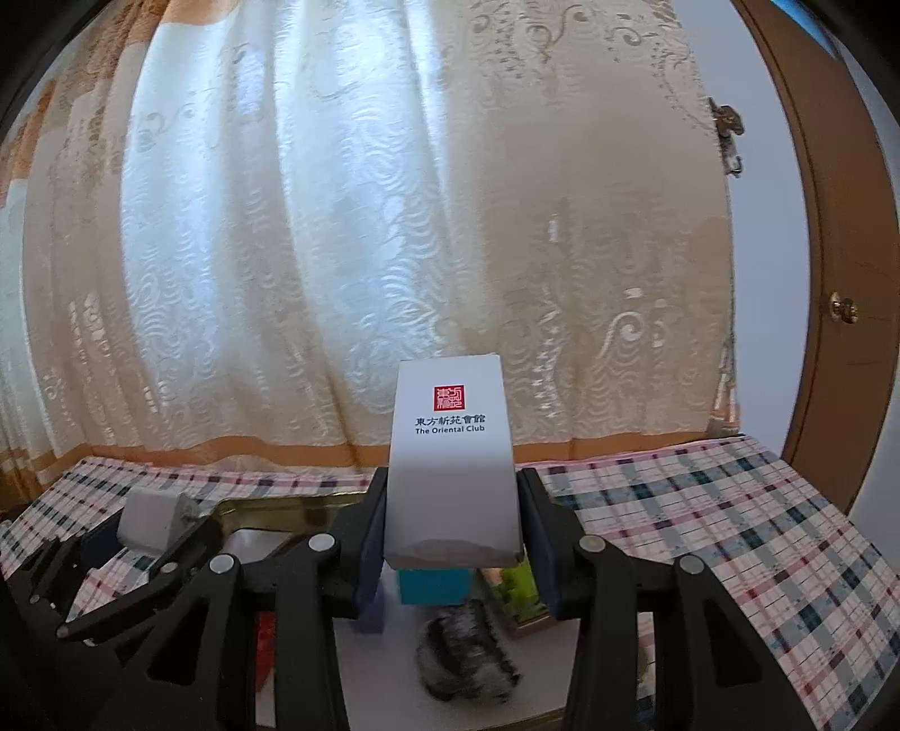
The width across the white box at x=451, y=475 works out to 4.0 cm.
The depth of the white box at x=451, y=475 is 10.5 cm.
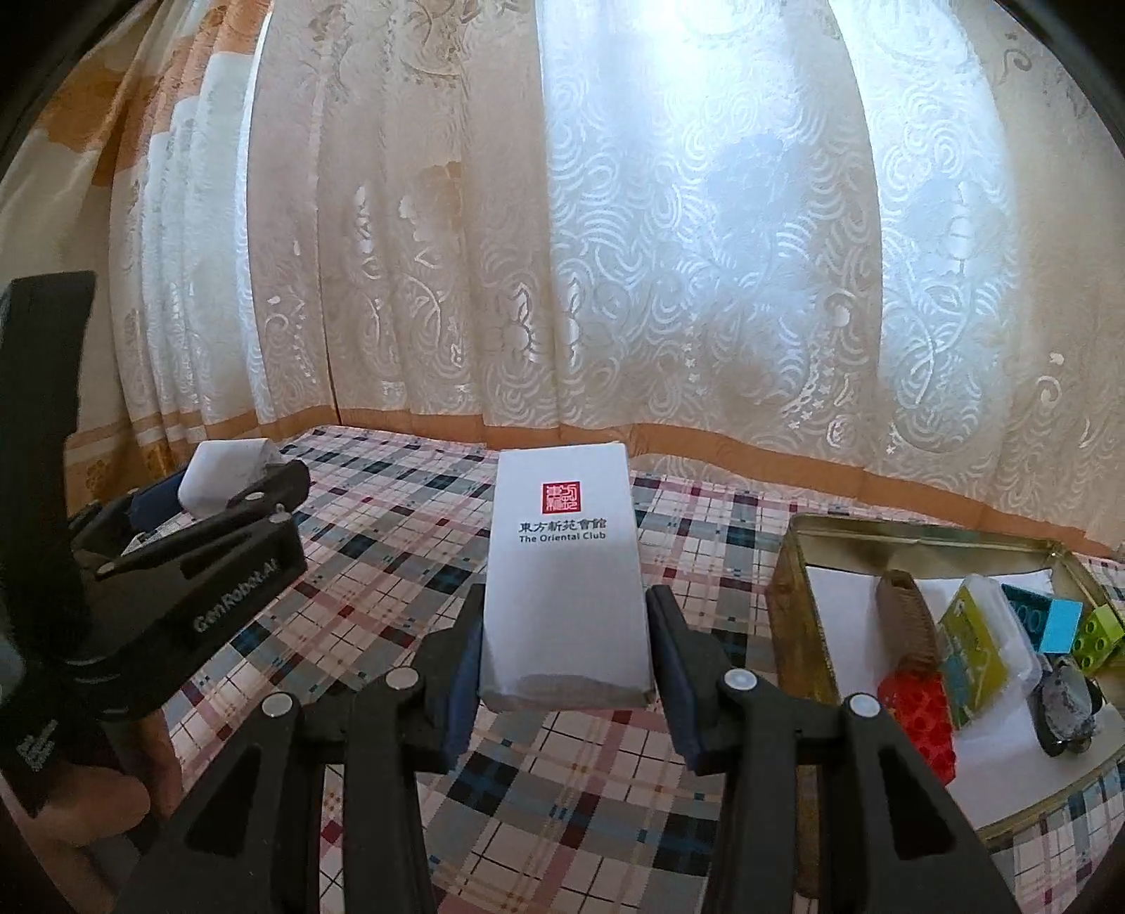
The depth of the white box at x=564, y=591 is 10.5 cm.
